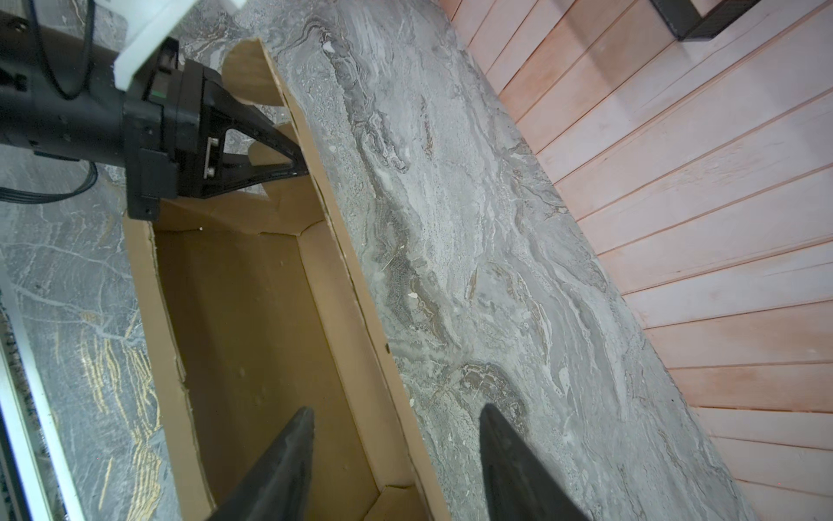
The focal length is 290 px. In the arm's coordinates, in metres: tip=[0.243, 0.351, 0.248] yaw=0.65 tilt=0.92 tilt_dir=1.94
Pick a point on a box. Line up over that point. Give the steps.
Box: pixel (264, 333)
Where the gripper would land: (312, 398)
Gap right in the picture ≈ -0.052 m
Gap up in the picture ≈ 0.051 m
Picture right, in the arm's axes = (cos(yaw), sin(yaw)) = (cos(0.65), sin(0.65)) = (0.796, 0.605)
Picture up, in the arm's axes = (-sin(yaw), cos(yaw)) = (-0.605, 0.796)
Move = gap right × picture right + gap up × picture up = -0.052 × (0.796, 0.605) + 0.051 × (-0.605, 0.796) = (-0.072, 0.009) m
New position = tip + move = (0.243, 0.351) + (-0.072, 0.009) = (0.171, 0.360) m
Distance to move = √((-0.072)² + 0.009²) = 0.073 m
Lined up before the move (within 0.02 m)? 0.073 ≥ 0.02, so no
